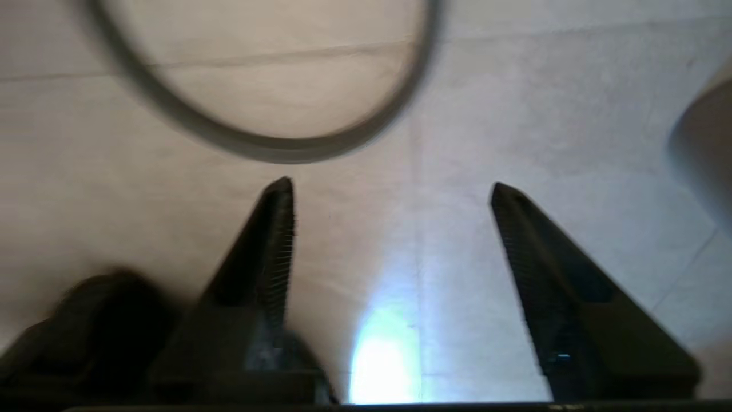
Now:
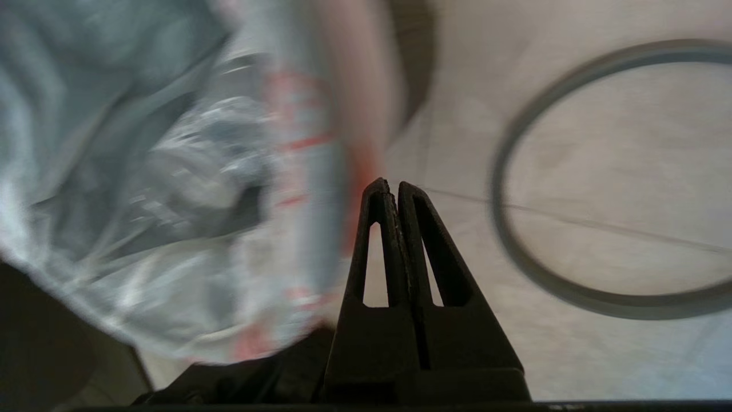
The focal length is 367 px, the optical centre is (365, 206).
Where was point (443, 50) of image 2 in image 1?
out of view
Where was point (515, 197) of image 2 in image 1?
[155, 53]
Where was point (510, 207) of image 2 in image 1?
[157, 67]
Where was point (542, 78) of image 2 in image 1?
out of view
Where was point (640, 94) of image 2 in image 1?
out of view
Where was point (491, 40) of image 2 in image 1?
out of view
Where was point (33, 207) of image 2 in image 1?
out of view
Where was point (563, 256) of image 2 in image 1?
[248, 110]
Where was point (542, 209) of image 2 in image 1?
[192, 59]
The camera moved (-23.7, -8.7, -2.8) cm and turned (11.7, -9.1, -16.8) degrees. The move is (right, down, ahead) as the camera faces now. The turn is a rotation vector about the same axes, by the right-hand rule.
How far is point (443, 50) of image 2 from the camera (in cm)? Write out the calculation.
Same point in image 1: out of view, so can't triangulate
Depth ≈ 32.3 cm
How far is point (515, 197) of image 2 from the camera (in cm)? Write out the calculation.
Same point in image 1: (155, 53)
Lens distortion: small
With the camera's turn undone = (155, 53) rotated by (-11.7, 9.1, 16.8) degrees = (272, 103)
Disparity in x = 272 - 515 = -243 px
Pixels from centre = 272 - 365 = -93 px
Depth = (focal length * move right - pixels from centre * move ahead) / disparity = (367 * (-23.7) - (-93) * (-2.8)) / (-243) = (-8697.9 - 260.4) / (-243) = -8958.3 / (-243) = 36.9 cm
